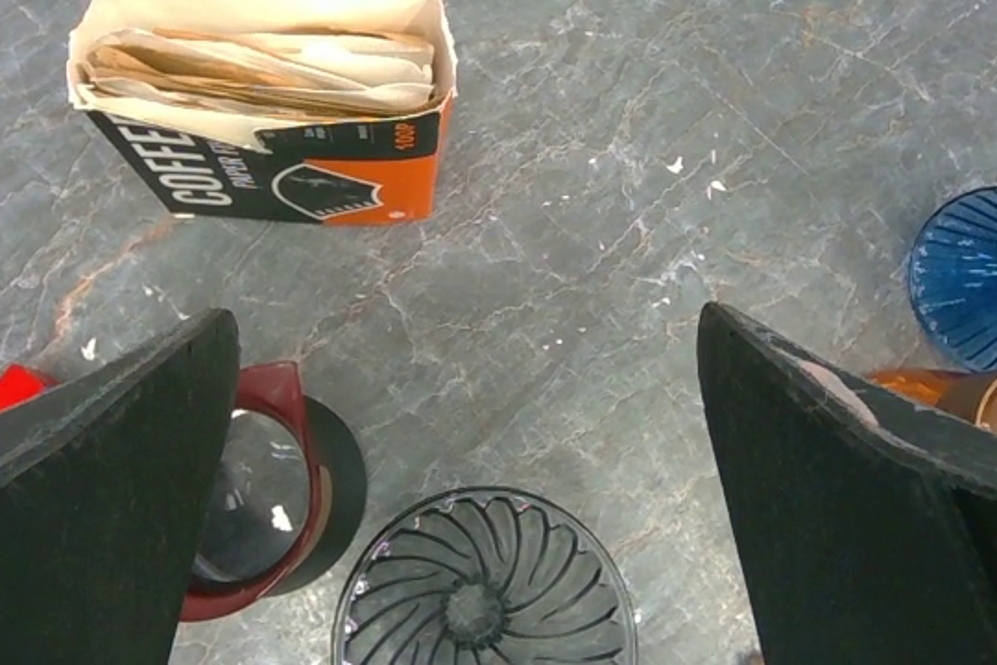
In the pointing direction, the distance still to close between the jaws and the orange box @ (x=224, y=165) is 15.3 cm.
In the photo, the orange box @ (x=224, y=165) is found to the left of the gripper.
